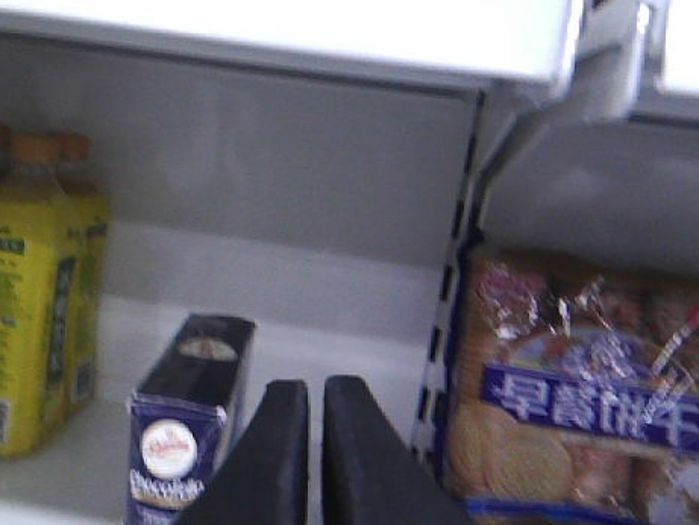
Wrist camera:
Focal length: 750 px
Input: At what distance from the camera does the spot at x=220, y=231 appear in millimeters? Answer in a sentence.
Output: From the lens, the spot at x=220, y=231 is about 578 millimeters away.
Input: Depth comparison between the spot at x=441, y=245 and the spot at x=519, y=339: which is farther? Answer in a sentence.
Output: Between the spot at x=519, y=339 and the spot at x=441, y=245, the one that lies farther from the camera is the spot at x=441, y=245.
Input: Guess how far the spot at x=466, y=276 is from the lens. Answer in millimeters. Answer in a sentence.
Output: From the viewpoint of this photo, the spot at x=466, y=276 is 515 millimeters away.
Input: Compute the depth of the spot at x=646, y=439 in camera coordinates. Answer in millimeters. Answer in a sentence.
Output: The image puts the spot at x=646, y=439 at a depth of 472 millimeters.
